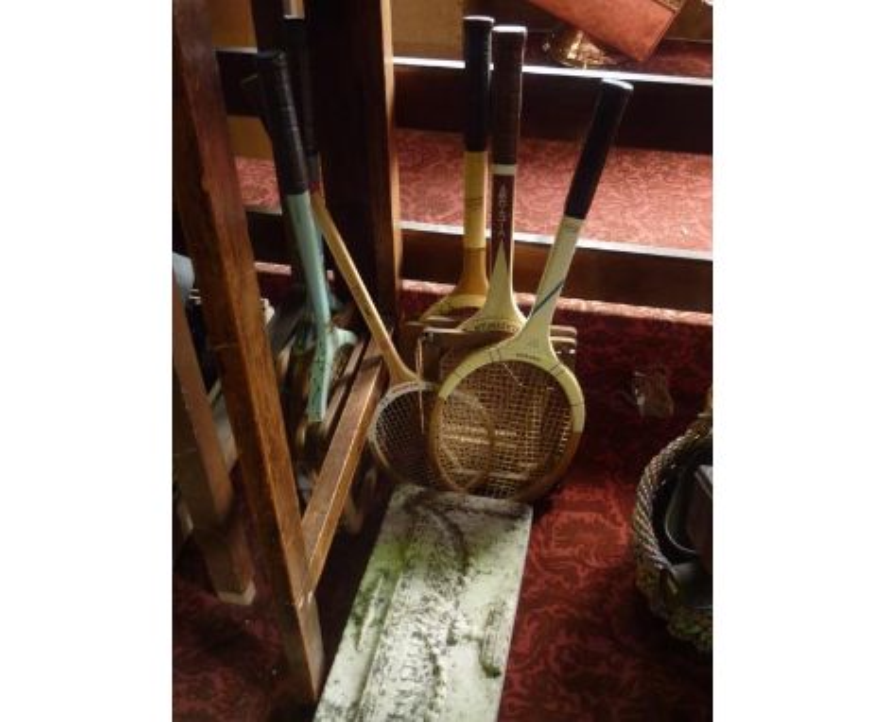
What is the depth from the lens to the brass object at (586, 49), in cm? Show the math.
Edges: (554, 29), (615, 66)
Actual span parallel to the image plane: about 18.8 cm
Span in pixels = sqrt((615 - 554)^2 + (66 - 29)^2) = 71 px
Focal length: about 810 px
Depth = focal length * actual span / span in pixels = 810 * 18.8 / 71 = 214.5 cm
